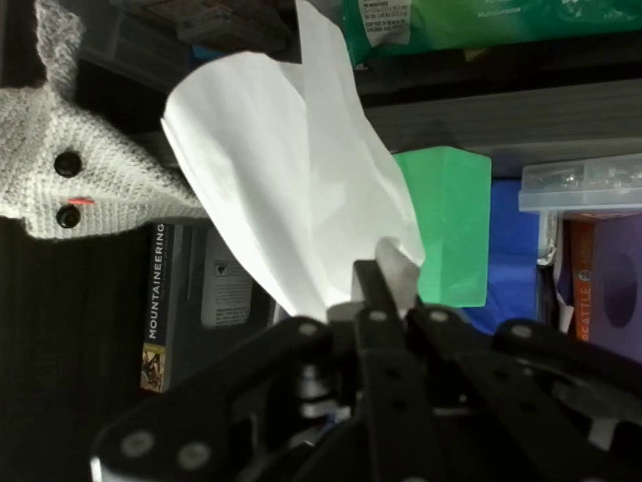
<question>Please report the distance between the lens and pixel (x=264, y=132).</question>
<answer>18.9 cm</answer>
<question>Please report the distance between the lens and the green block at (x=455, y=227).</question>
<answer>23.7 cm</answer>
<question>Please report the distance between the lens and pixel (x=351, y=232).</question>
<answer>18.6 cm</answer>
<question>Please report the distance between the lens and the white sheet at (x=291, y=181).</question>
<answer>18.9 cm</answer>
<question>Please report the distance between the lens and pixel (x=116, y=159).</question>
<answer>32.6 cm</answer>
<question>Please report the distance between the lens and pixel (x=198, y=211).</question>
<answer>38.7 cm</answer>
